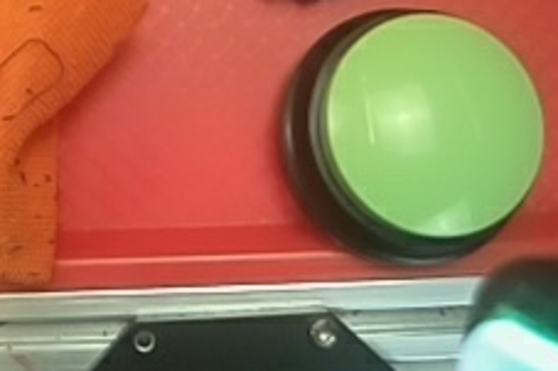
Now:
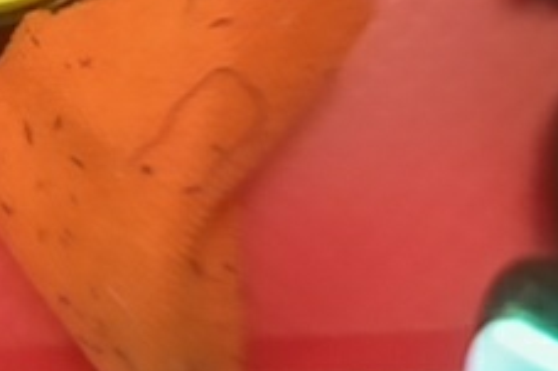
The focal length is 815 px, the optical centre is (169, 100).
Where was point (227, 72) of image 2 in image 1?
[37, 41]
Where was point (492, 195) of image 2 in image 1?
[240, 134]
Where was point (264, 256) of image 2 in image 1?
[77, 172]
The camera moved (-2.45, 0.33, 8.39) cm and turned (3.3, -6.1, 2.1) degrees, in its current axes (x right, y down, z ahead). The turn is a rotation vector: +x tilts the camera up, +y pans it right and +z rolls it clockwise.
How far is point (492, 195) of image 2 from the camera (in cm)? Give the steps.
Same point in image 1: (240, 134)
Lens distortion: small
Corrected for the turn = (240, 134) rotated by (-3.3, 6.1, -2.1) degrees = (331, 178)
Shift in x = 331 - 492 = -161 px
Pixels from centre = 331 - 169 = 162 px
Depth = (focal length × move right - pixels from centre × move ahead) / shift = (815 × (-2.45) - 162 × 8.39) / (-161) = (-1996.75 - 1359.18) / (-161) = -3355.93 / (-161) = 20.8 cm
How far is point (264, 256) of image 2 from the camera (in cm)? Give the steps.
Same point in image 1: (77, 172)
Lens distortion: small
Corrected for the turn = (77, 172) rotated by (-3.3, 6.1, -2.1) degrees = (167, 221)
Shift in x = 167 - 264 = -97 px
Pixels from centre = 167 - 169 = -2 px
Depth = (focal length × move right - pixels from centre × move ahead) / shift = (815 × (-2.45) - (-2) × 8.39) / (-97) = (-1996.75 - (-16.78)) / (-97) = -1979.97 / (-97) = 20.4 cm
